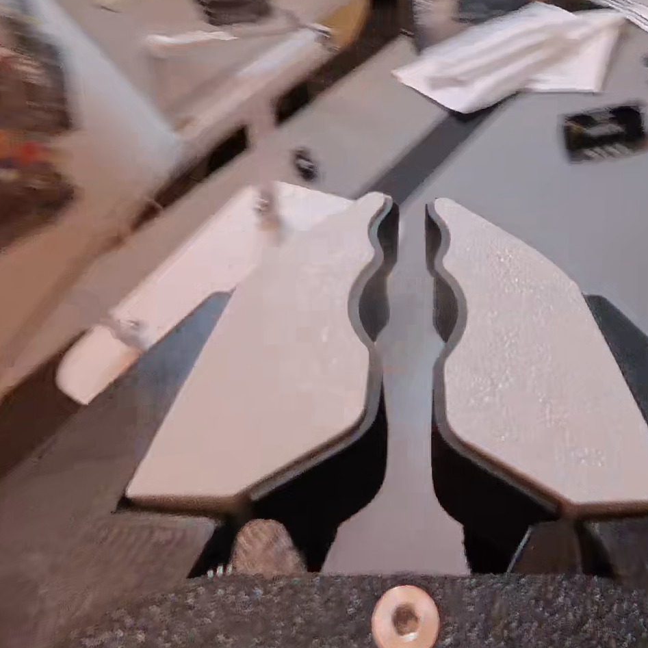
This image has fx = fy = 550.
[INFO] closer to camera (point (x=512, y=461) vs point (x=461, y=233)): point (x=512, y=461)
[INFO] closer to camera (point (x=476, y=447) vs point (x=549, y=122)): point (x=476, y=447)
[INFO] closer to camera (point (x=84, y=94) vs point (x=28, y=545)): point (x=28, y=545)
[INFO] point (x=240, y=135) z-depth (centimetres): 78.6
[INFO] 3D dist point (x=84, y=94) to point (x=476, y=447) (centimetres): 20.3
